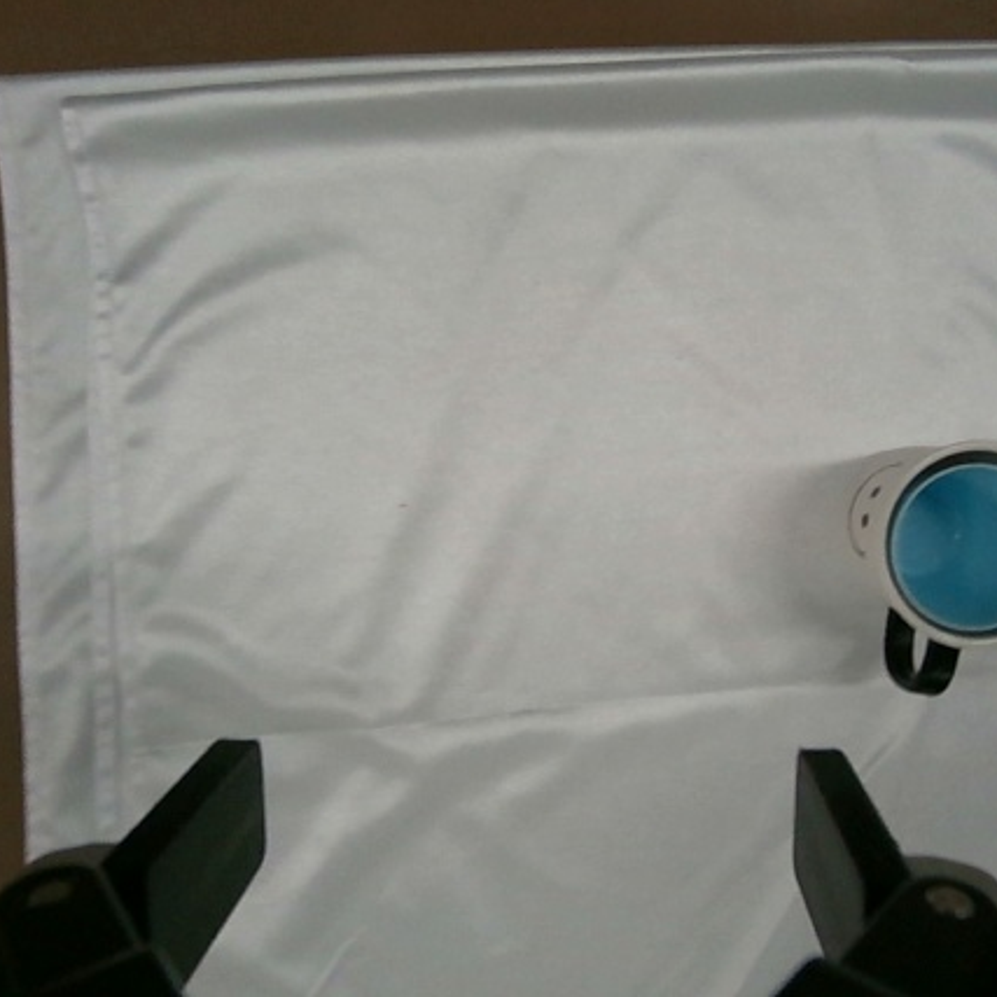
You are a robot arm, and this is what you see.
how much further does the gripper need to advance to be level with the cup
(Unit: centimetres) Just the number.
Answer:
31.9
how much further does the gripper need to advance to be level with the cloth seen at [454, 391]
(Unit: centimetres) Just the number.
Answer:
33.8
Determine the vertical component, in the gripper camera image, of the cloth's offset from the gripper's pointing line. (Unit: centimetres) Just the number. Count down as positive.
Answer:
-6.3
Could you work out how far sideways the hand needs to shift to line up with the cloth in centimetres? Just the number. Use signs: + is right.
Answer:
-6.4
